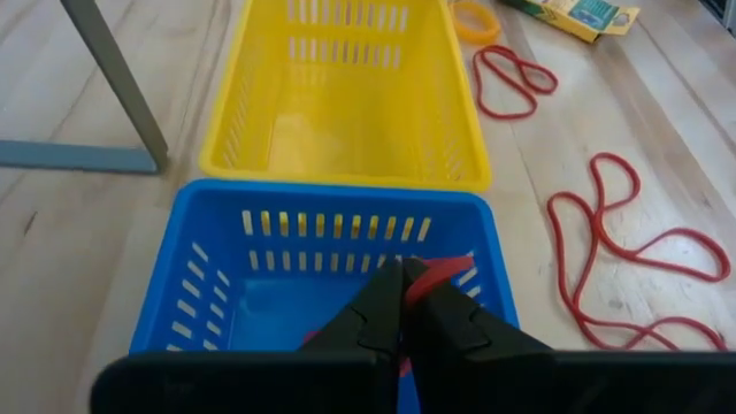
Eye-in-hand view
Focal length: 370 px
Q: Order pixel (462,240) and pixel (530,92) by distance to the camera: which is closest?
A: pixel (462,240)
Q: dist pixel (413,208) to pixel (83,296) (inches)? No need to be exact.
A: 6 inches
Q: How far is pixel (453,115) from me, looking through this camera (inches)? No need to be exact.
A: 7 inches
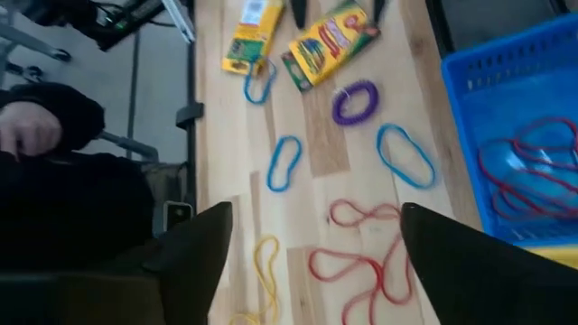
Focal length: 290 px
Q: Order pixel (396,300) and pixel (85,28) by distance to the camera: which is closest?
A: pixel (396,300)
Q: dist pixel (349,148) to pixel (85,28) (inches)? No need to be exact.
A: 24 inches
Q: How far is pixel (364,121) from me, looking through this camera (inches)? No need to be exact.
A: 13 inches
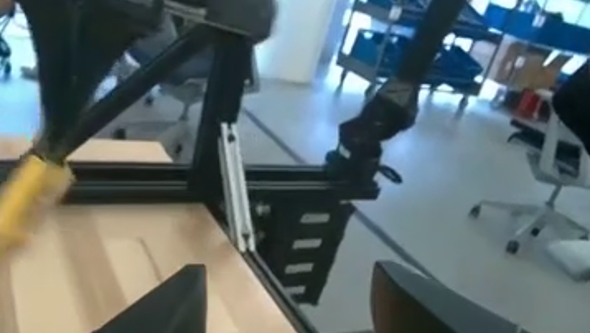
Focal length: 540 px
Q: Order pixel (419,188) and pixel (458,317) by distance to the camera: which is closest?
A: pixel (458,317)
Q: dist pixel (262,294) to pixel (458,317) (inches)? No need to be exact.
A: 18 inches
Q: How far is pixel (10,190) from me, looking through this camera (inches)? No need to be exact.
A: 9 inches
